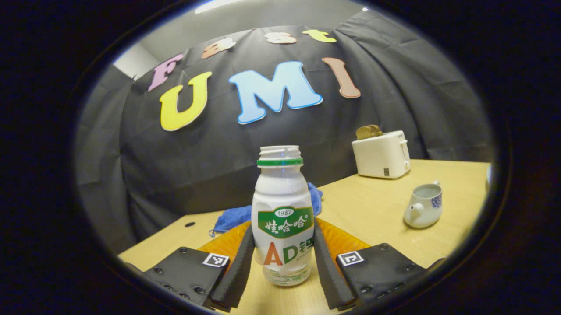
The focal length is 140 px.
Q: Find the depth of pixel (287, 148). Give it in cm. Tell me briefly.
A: It's 11.2 centimetres away.
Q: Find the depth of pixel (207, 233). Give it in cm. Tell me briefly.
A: It's 35.4 centimetres away.
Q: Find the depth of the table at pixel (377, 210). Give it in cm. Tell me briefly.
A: It's 25.7 centimetres away.
